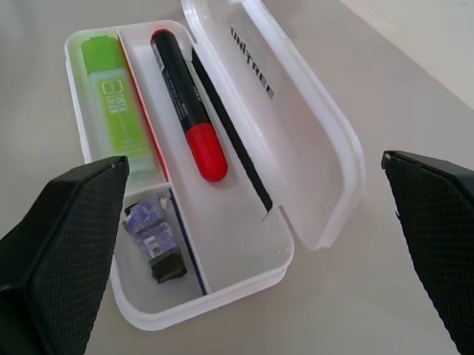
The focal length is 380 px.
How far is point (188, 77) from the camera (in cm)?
23.6
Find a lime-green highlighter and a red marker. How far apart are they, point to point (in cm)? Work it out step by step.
Lime-green highlighter: pixel (121, 130), depth ≈ 20.3 cm
Red marker: pixel (201, 137), depth ≈ 23.3 cm
Gap in the image plane ≈ 4.2 cm
Depth gap = 23.3 - 20.3 = 3.0 cm
Total distance = √(gap in the image plane² + depth gap²) = √(4.2² + 3.0²) = 5.2 cm
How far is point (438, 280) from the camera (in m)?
0.077
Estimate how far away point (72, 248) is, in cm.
6.8
